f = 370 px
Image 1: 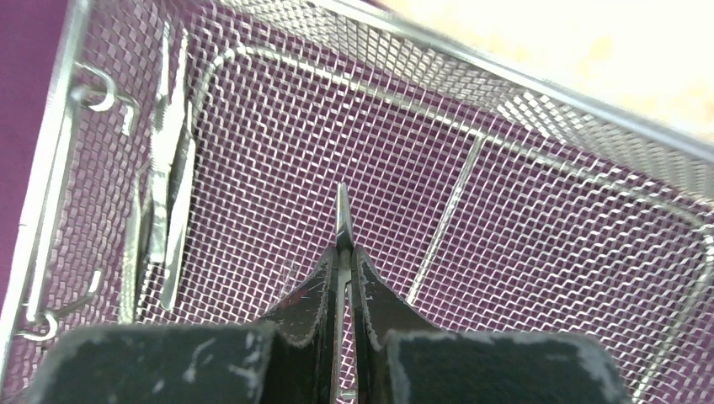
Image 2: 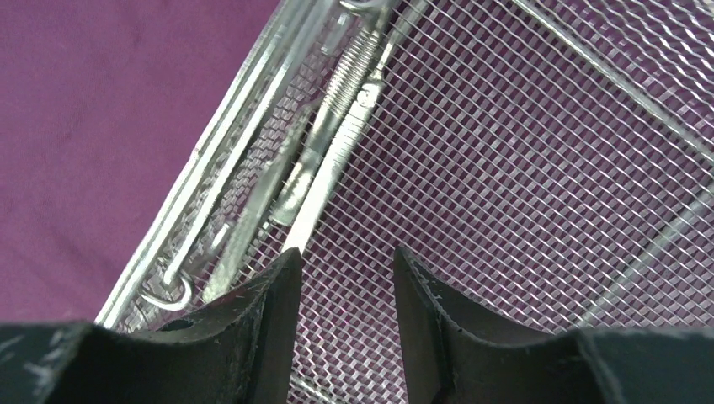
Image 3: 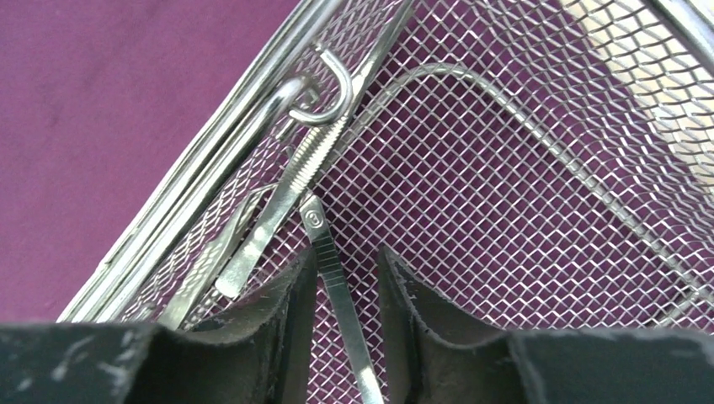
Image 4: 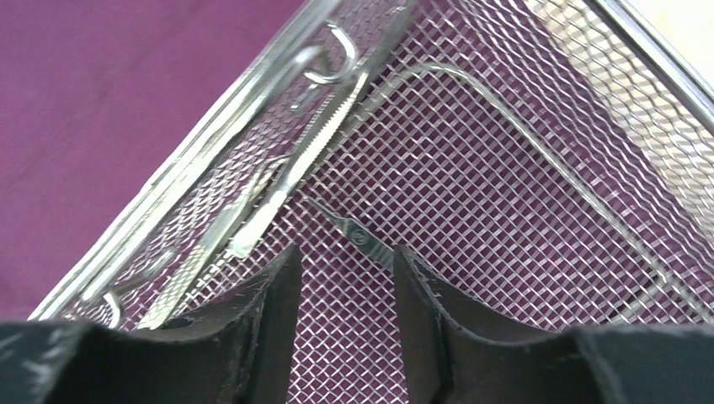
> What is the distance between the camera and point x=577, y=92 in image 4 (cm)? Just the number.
16.4
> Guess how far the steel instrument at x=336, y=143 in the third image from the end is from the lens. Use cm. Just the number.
15.6
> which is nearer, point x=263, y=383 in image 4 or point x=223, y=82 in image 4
point x=263, y=383 in image 4
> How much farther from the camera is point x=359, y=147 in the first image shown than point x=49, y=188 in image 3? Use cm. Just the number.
5.5
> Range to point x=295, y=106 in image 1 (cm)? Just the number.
20.4
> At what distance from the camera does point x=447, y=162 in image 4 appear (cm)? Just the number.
17.0
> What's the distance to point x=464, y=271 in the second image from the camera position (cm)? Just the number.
17.8
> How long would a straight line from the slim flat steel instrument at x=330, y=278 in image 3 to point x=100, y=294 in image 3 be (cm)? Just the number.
8.3
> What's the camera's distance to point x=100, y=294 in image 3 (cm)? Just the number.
8.8
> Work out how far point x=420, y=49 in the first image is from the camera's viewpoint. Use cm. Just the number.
14.6
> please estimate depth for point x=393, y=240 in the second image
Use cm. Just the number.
17.7
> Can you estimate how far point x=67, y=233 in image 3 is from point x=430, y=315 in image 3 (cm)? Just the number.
16.1
